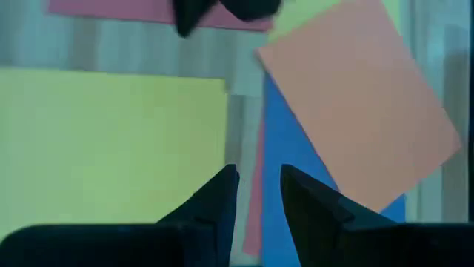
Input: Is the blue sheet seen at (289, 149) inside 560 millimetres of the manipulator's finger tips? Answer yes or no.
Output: Yes.
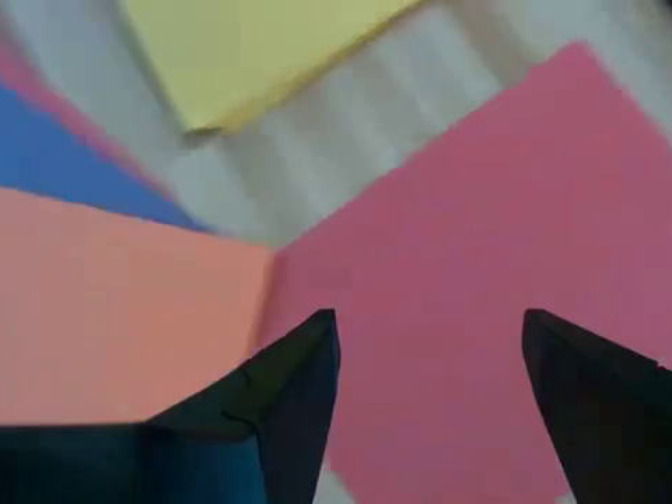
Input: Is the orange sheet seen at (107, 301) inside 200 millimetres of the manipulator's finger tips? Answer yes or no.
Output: No.
